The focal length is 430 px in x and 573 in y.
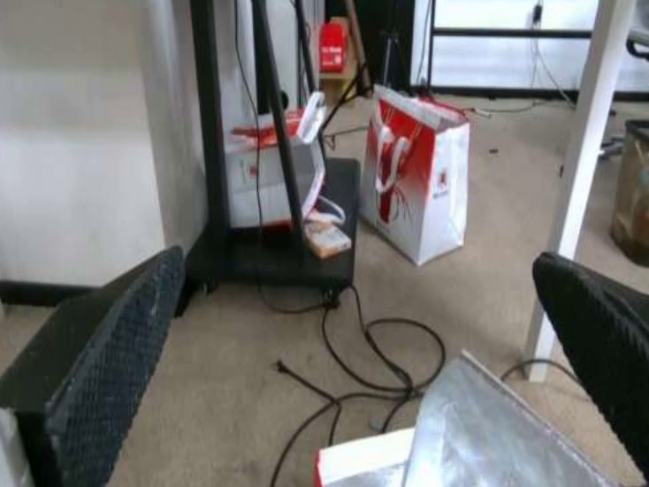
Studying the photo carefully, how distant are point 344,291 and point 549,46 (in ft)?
7.219

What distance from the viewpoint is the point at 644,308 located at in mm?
89

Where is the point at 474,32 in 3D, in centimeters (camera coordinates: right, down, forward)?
(82.9, -87.7, 236.7)

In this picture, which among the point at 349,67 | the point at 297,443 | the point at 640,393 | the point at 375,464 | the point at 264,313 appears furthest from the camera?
the point at 349,67

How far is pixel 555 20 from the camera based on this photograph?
8.317ft

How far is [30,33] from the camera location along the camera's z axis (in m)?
0.810

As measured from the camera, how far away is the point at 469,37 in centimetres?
258.4

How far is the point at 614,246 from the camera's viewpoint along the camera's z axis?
4.230 ft

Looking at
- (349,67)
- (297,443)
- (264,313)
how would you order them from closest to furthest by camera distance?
(297,443) < (264,313) < (349,67)

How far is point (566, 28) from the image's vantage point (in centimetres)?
254.9

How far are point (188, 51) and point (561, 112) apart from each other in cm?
221.7

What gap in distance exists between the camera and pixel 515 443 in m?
0.405

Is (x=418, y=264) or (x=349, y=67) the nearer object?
(x=418, y=264)

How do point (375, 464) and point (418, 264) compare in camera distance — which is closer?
point (375, 464)

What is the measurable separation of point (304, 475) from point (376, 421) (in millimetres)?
157

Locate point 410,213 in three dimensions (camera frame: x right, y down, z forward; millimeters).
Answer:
(233, -60, 1166)

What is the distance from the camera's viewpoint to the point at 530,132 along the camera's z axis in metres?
2.146

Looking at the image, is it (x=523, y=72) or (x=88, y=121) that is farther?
(x=523, y=72)

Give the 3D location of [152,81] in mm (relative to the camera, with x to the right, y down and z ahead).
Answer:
(-346, -244, 853)

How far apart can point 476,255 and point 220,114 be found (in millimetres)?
762

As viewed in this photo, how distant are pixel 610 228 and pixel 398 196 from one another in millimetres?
718

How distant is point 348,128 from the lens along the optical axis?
2172 millimetres

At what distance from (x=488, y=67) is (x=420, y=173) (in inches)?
72.78
